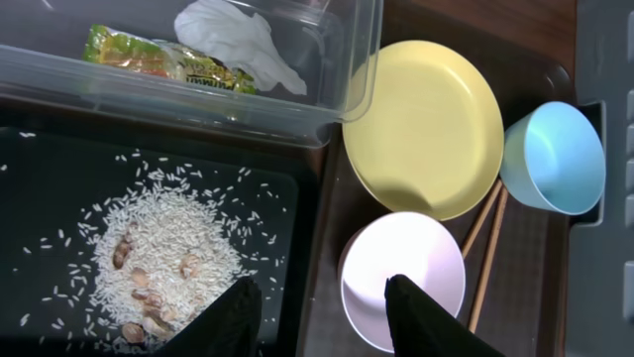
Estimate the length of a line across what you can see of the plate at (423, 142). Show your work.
Actual span ~ 18.0 cm
Opposite edges: (391, 209), (465, 59)
Apparent span = sqrt((465 - 391)**2 + (209 - 59)**2) = 167 px
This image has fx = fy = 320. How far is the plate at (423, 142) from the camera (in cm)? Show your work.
Depth = focal length * actual span / apparent span = 320 * 18.0 / 167 = 34.5 cm
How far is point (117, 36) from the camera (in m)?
0.257
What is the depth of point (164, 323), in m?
0.264
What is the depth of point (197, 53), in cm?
26.9
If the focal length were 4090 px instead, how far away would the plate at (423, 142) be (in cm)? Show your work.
Depth = focal length * actual span / apparent span = 4090 * 18.0 / 167 = 440.8 cm
